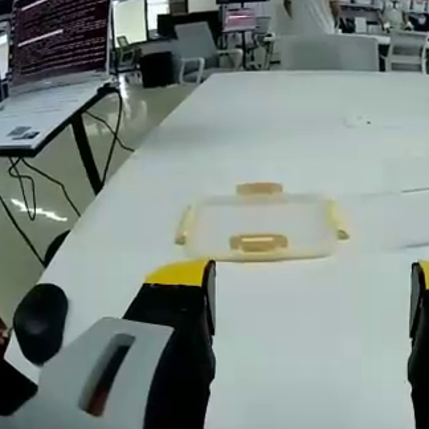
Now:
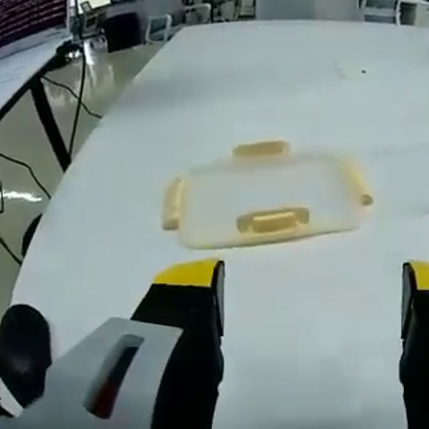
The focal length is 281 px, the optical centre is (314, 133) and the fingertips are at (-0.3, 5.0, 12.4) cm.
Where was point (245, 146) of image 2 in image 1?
[248, 184]
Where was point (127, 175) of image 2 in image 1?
[150, 201]
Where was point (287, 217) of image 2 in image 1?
[269, 241]
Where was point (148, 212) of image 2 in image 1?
[164, 230]
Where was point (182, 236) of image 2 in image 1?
[187, 249]
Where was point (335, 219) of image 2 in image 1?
[312, 247]
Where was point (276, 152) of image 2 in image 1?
[270, 192]
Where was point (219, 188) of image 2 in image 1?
[222, 216]
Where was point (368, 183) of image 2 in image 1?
[346, 221]
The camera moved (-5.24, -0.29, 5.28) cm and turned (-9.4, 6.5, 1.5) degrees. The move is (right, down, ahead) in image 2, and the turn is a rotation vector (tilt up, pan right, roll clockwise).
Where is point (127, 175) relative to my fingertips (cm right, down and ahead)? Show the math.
Match in image 1: (150, 201)
Lens distortion: too large to triangulate
Depth ≈ 27.7 cm
Right of the camera ≈ -22.2 cm
Down from the camera ≈ 4.9 cm
Offset = (right, down, depth) - fingertips = (-22.2, 4.9, 27.7) - (-0.3, 5.0, 12.4) = (-21.9, -0.1, 15.3) cm
Between the fingers? no
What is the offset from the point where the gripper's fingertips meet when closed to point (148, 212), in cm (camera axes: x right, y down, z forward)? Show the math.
Match in image 1: (164, 230)
Lens distortion: too large to triangulate
Depth ≈ 23.8 cm
Right of the camera ≈ -16.6 cm
Down from the camera ≈ 7.9 cm
Offset = (right, down, depth) - fingertips = (-16.6, 7.9, 23.8) - (-0.3, 5.0, 12.4) = (-16.3, 2.9, 11.4) cm
Between the fingers? no
